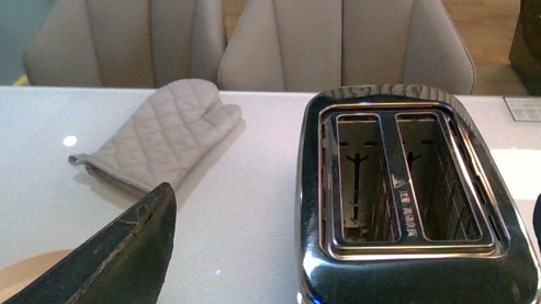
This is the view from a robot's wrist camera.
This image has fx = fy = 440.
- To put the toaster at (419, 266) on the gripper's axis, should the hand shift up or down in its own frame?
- Down
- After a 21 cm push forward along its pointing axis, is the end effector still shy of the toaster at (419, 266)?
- Nope
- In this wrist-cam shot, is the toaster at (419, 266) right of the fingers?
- Yep
